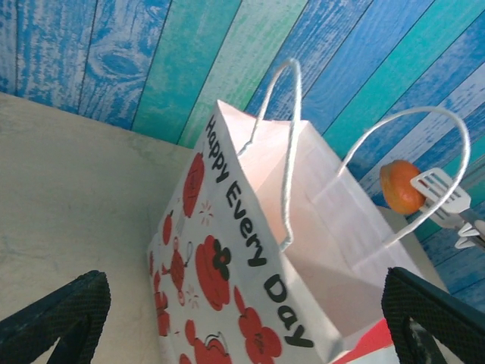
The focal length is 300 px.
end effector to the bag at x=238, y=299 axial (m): 0.076
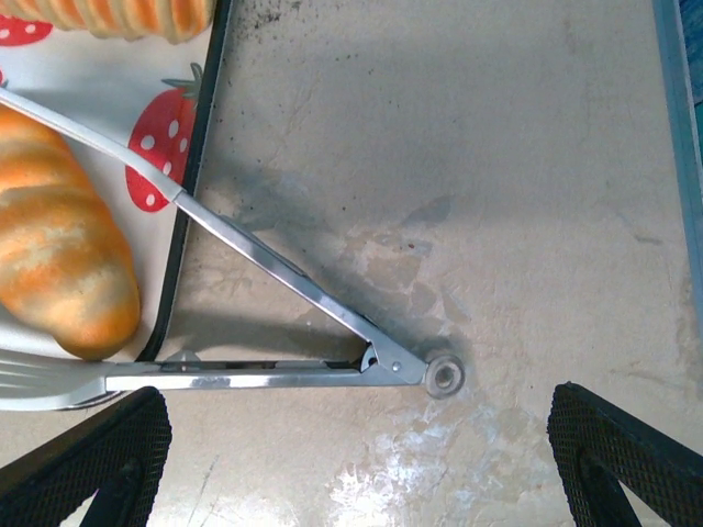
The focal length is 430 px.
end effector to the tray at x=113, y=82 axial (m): 0.172
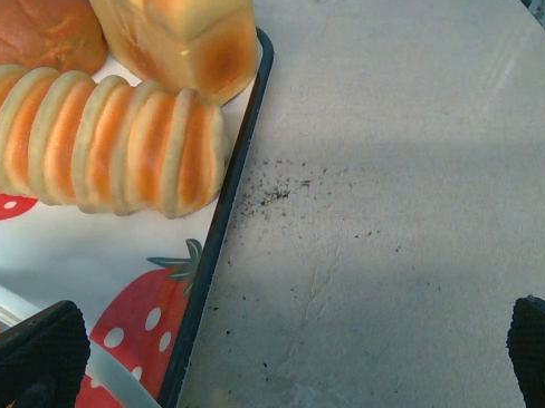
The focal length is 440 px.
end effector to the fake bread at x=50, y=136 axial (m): 0.100
